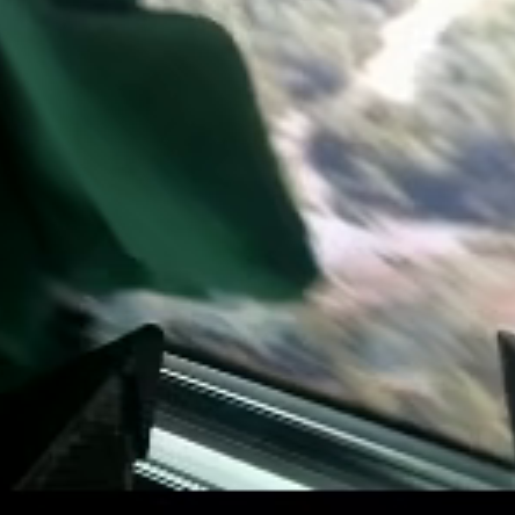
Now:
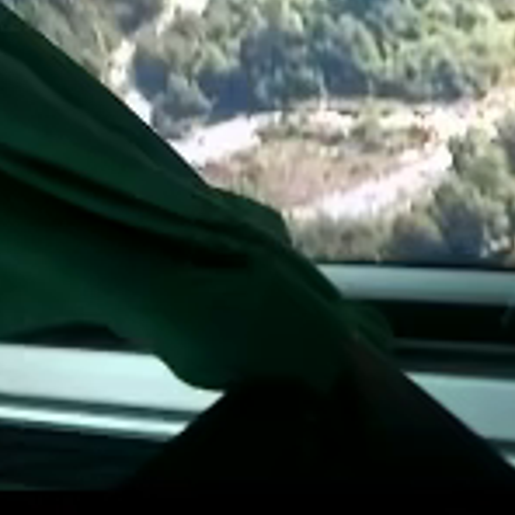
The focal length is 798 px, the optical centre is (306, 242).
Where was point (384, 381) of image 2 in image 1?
on the gripper
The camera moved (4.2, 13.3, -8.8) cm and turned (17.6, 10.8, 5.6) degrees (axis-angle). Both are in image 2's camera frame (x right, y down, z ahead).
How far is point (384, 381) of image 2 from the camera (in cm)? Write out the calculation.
Same point in image 1: it moves with the camera, so can't triangulate
Depth by eye ≈ 13.4 cm
